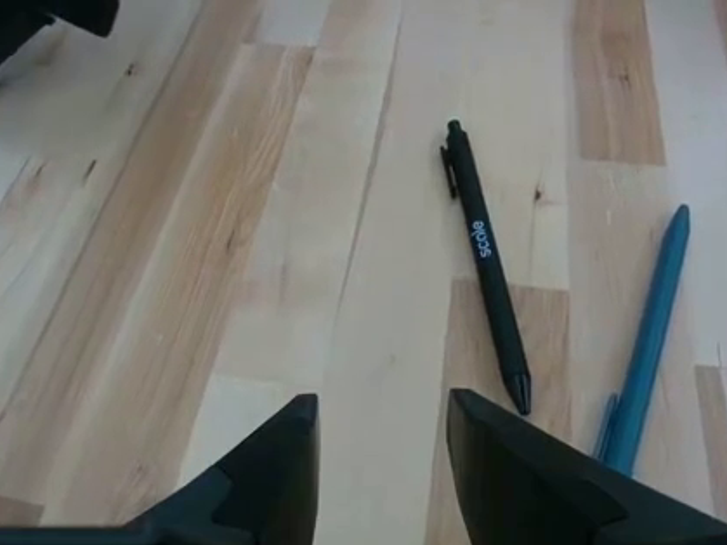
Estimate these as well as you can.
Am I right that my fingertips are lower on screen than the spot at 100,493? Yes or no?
No.

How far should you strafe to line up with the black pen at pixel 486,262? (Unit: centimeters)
Just about 5.3 centimeters to the right.

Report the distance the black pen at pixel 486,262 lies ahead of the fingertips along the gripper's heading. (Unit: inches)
4.9 inches more.

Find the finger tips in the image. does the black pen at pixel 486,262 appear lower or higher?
In the image, the black pen at pixel 486,262 appears higher than the finger tips.

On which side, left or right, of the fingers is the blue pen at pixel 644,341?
Pretty sure it's right.

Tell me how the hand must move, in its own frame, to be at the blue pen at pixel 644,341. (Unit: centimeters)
It's 10.7 centimeters to the right, 2.4 centimeters down and 9.6 centimeters forward.

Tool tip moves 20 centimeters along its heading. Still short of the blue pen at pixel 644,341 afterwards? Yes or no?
no

